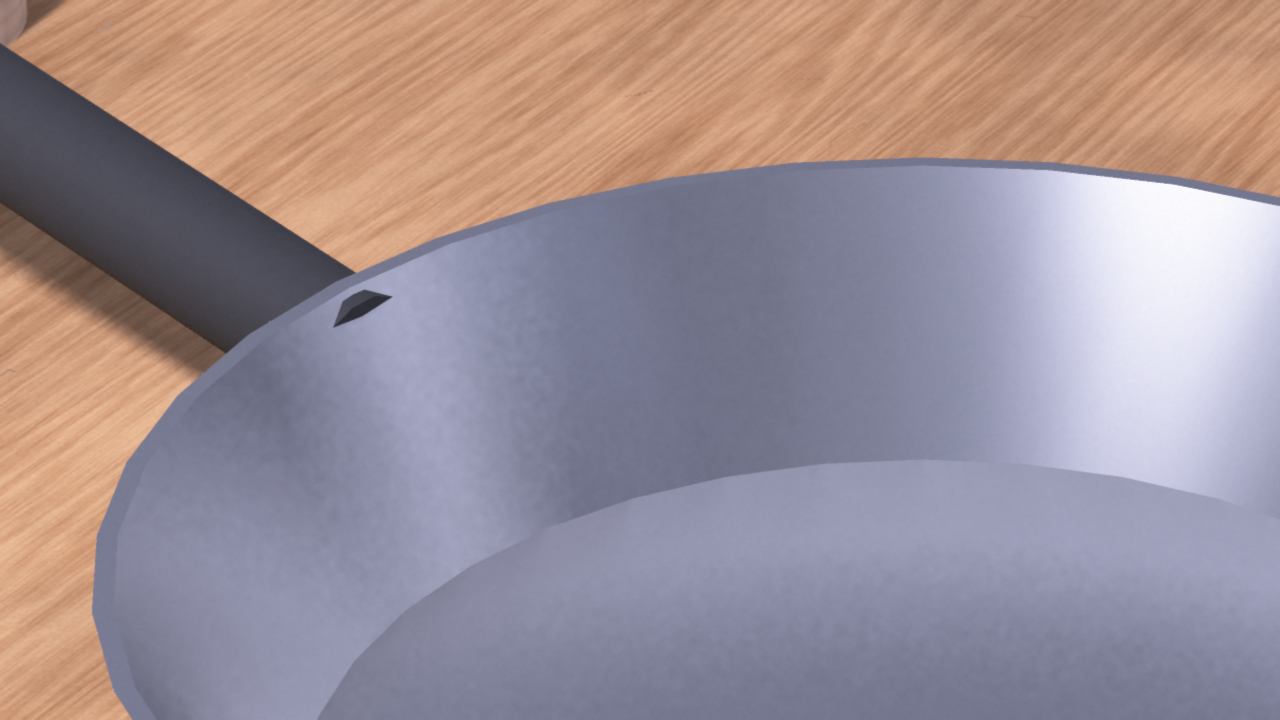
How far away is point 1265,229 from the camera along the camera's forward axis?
0.816 metres

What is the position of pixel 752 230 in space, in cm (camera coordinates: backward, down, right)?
(-82.7, -2.1, 1.8)

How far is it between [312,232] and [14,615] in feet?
0.440

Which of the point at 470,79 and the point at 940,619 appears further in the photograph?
the point at 470,79

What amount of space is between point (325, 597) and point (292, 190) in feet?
0.537

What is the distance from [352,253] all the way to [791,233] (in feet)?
0.348

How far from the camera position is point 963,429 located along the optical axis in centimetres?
82.8

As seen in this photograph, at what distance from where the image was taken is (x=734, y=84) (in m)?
0.961

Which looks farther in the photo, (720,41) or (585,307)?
(720,41)

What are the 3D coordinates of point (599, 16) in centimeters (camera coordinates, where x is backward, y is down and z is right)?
(-98.8, -6.6, -0.8)

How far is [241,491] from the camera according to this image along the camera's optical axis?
76.8 cm

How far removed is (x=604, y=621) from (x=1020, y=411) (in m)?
0.084

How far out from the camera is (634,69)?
3.174ft

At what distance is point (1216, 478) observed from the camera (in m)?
0.817

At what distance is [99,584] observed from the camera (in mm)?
719

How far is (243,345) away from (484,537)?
2.07 inches

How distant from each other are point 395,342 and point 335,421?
0.019 m

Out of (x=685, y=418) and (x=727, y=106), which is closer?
(x=685, y=418)

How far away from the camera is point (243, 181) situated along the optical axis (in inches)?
36.57

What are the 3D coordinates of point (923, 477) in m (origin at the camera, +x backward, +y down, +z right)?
(-0.824, 0.019, 0.045)

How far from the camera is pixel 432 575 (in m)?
0.796
